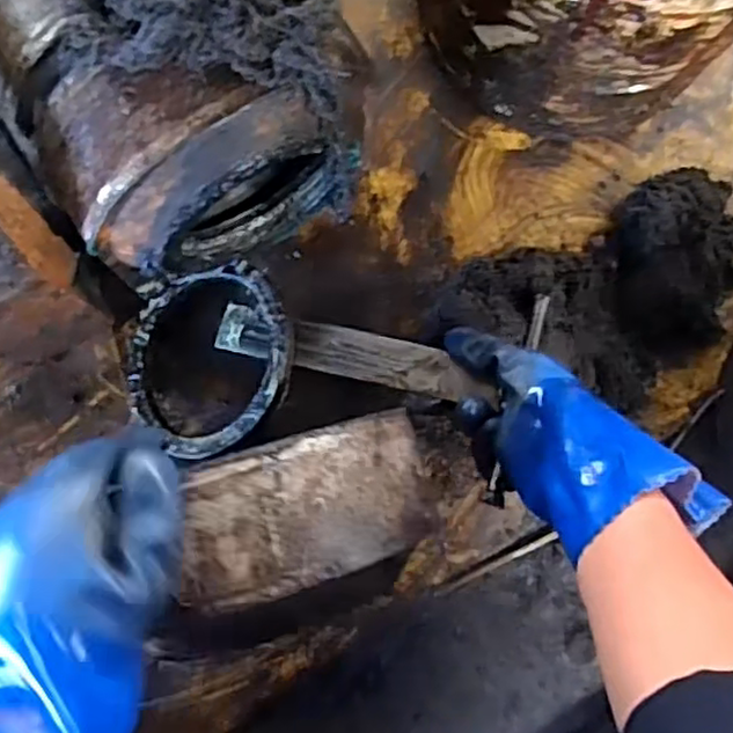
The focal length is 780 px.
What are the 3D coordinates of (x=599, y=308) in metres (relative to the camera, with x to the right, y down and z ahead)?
(0.201, -0.050, 0.672)

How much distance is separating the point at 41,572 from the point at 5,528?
0.04 metres

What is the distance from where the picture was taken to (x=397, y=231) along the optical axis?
2.278ft

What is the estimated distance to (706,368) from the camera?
27.68 inches

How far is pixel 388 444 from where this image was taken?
1.518ft

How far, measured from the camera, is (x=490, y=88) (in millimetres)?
666

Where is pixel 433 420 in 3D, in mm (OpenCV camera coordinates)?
(58, 47, 668)

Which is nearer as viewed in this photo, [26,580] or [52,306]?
[26,580]

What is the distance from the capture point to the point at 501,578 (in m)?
0.66

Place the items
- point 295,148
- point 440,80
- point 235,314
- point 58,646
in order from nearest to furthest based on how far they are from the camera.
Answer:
point 58,646, point 295,148, point 235,314, point 440,80

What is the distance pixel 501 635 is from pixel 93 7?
1.850 ft

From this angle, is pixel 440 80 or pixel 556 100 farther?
pixel 440 80

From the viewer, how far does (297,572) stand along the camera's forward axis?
418 mm

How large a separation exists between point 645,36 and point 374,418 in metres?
0.32

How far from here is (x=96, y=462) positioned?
397 millimetres

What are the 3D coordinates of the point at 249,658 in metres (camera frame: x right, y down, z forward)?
(-0.096, 0.240, 0.642)

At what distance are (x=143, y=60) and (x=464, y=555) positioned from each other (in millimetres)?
455

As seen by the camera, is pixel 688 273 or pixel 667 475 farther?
pixel 688 273

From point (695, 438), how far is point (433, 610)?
0.29 m

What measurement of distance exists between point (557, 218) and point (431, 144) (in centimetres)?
13.3

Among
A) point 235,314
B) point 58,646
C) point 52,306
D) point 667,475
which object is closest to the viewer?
point 58,646

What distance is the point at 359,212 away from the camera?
0.69 metres

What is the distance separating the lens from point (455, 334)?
0.57 metres
